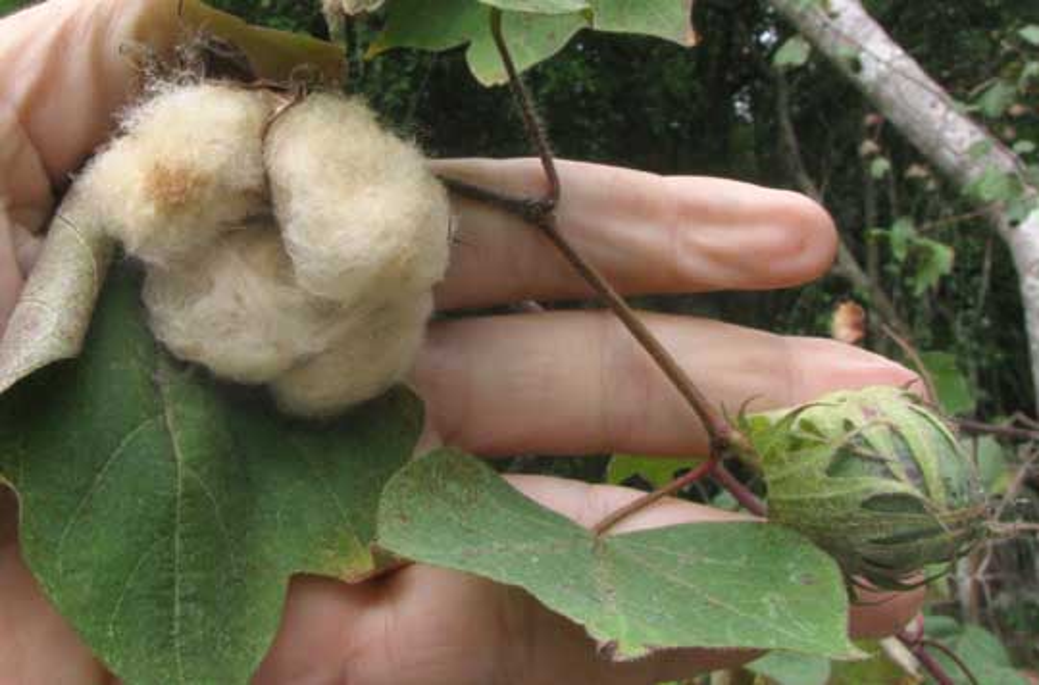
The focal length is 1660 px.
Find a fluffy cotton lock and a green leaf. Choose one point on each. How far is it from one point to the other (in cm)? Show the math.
Fluffy cotton lock: at (279, 245), depth ≈ 23.4 cm
Green leaf: at (622, 566), depth ≈ 22.3 cm
Gap in the image plane ≈ 6.5 cm
Depth gap = 23.4 − 22.3 = 1.1 cm
Straight-line distance = √(gap in the image plane² + depth gap²) = √(6.5² + 1.1²) = 6.6 cm
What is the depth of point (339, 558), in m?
0.239
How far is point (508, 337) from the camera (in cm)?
28.7
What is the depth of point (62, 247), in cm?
23.2
